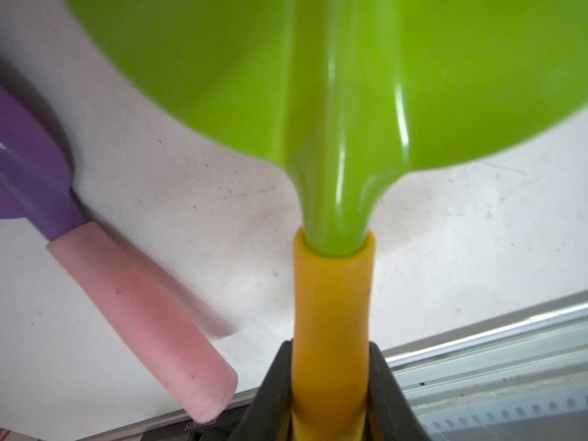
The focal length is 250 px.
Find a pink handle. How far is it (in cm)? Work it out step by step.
Pixel: (151, 325)
Endpoints: (68, 232), (224, 406)
Apparent span = √((224 - 68)² + (406 - 232)²) = 234 px
Actual span ≈ 9.9 cm
Depth = focal length · actual span / apparent span = 250 · 9.9 / 234 = 10.6 cm
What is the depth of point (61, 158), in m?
0.085
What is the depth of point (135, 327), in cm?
10.5
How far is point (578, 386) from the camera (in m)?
0.166
